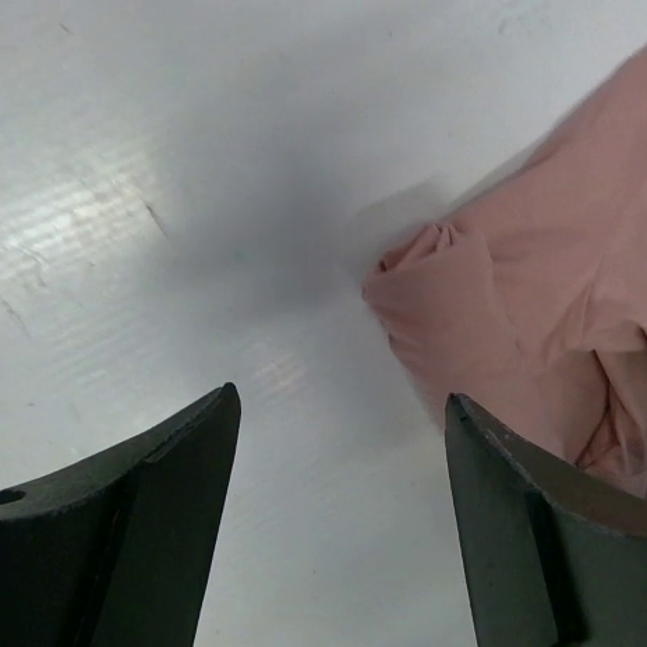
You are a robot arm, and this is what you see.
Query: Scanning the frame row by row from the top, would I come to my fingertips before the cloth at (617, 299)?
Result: No.
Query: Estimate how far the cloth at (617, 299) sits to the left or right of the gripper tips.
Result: Estimate: 131 mm to the right.
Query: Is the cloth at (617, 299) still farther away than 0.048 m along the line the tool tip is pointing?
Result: Yes.
